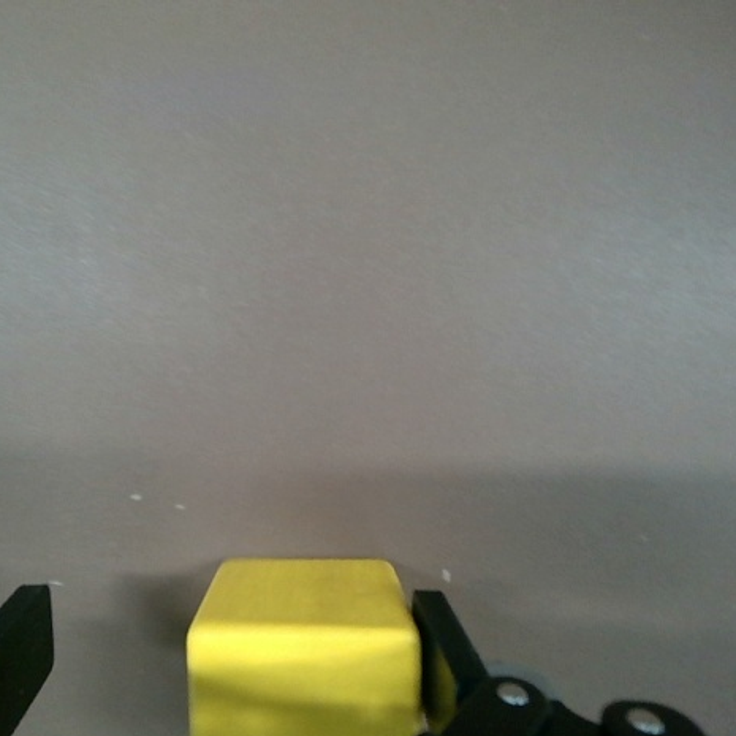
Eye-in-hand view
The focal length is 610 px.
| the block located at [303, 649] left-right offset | Right by 16 millimeters. |
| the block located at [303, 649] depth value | 124 millimeters. |
